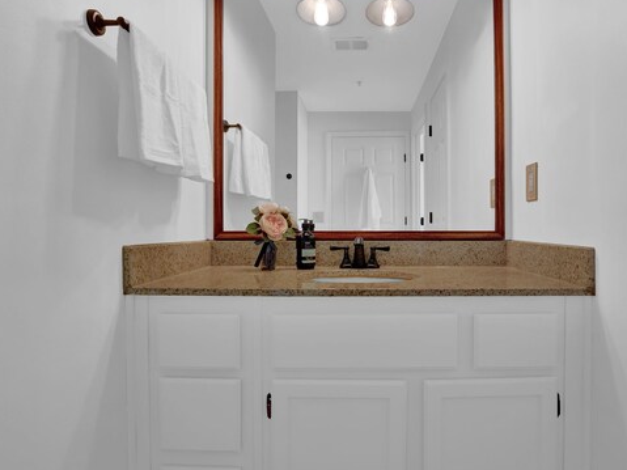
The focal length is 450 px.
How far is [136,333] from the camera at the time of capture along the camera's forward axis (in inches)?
49.3

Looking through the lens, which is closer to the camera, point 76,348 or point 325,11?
point 76,348

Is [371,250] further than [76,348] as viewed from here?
Yes

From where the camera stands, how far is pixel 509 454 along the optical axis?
1150 millimetres

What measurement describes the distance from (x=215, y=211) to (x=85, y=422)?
96cm

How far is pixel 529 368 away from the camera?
1157 mm

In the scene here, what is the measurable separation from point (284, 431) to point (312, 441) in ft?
0.26

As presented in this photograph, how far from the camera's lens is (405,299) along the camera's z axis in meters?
1.19

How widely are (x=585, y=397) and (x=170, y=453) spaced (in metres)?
1.12

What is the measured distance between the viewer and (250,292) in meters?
1.22

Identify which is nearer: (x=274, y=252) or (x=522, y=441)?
(x=522, y=441)

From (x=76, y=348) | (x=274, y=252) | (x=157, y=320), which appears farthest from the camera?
(x=274, y=252)

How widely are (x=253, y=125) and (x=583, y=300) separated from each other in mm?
1356

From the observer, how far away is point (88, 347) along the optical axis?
109cm

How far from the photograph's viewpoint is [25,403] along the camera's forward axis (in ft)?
2.91

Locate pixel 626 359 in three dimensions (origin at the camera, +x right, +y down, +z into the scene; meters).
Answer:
(0.73, 0.29, 0.99)

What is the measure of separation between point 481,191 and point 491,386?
0.87 metres

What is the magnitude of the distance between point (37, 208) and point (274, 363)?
0.65 meters

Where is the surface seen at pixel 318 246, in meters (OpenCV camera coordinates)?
(0.02, 0.05, 1.83)

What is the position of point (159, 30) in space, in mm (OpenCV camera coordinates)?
(-472, -628, 1440)

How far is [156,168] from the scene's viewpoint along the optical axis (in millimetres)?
1336

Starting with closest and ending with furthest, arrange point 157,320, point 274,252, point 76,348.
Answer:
1. point 76,348
2. point 157,320
3. point 274,252

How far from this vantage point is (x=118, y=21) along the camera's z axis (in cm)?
110
